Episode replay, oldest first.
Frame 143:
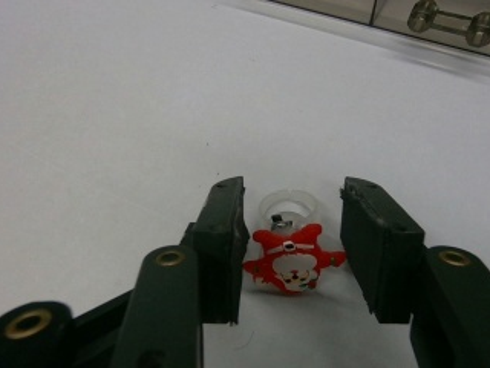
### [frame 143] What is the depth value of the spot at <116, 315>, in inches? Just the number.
2.4

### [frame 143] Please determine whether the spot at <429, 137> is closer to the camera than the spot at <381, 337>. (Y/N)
N.

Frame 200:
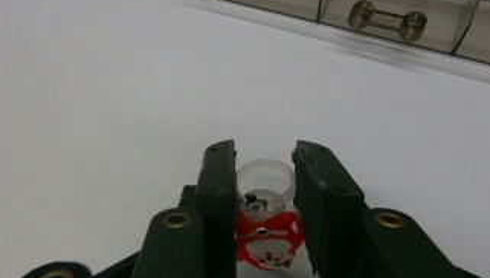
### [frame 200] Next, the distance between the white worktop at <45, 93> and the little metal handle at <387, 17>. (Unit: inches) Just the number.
7.0

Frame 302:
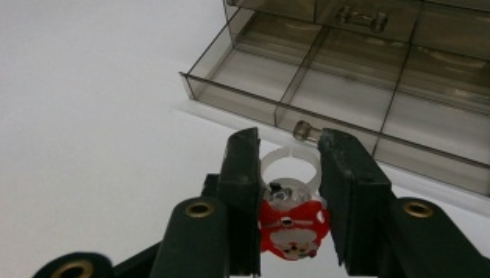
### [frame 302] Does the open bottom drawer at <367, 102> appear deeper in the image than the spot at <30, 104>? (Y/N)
N.

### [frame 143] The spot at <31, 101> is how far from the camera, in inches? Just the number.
6.4

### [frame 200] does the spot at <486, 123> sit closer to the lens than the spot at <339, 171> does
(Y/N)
N.

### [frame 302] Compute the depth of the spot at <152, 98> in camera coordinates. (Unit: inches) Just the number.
11.3

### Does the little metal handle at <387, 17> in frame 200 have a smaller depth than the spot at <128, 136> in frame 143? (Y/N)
N.

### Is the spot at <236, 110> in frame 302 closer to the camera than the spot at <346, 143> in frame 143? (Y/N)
N.

